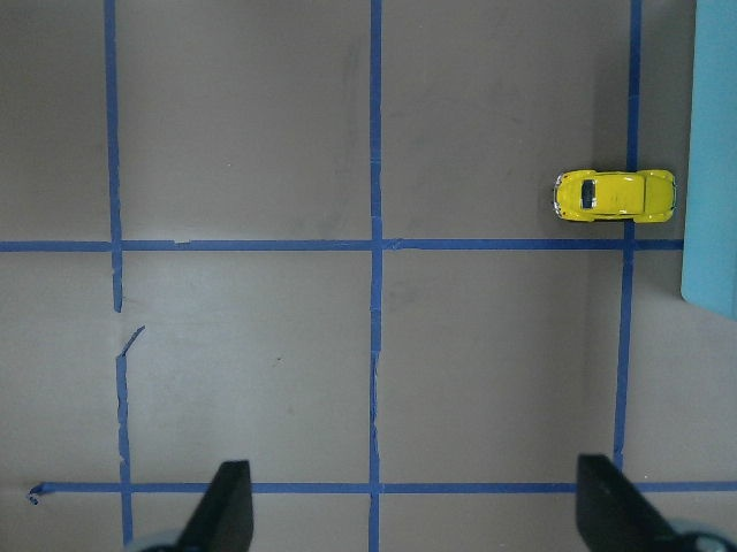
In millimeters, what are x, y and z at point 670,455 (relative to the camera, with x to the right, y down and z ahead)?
(293, 182, 526)

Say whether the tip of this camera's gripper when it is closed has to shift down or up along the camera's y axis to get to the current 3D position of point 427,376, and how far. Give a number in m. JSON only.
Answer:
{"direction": "down", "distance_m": 0.041}

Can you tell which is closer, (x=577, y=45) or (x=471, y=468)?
(x=577, y=45)

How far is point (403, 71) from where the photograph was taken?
0.49m

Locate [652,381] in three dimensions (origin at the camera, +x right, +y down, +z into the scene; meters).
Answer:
(0.270, 0.106, 0.519)

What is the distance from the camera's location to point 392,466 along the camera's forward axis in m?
0.53

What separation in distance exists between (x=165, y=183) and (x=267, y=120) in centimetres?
11.3

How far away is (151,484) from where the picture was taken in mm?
528

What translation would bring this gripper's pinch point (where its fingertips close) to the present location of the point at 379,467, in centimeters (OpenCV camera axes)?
(-0.7, 13.3, 36.7)

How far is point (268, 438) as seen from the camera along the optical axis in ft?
1.72

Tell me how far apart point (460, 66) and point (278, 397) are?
0.36m

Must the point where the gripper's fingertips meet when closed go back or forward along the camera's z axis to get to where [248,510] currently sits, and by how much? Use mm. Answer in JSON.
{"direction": "back", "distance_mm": 18}

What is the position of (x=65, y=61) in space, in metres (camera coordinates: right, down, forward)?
(-0.286, -0.195, 0.488)

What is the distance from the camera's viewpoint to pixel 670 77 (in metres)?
0.49

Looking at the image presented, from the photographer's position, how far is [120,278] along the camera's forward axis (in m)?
0.51

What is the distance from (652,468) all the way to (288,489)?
36.2 cm

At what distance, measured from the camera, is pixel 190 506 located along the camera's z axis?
1.739ft

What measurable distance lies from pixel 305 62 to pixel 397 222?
0.17 m

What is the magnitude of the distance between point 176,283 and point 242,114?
0.17 meters

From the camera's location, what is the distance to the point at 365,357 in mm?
516

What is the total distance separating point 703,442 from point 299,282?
1.403ft

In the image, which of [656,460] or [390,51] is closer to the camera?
[390,51]

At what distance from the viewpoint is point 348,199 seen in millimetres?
501

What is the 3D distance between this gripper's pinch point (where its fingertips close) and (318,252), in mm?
361
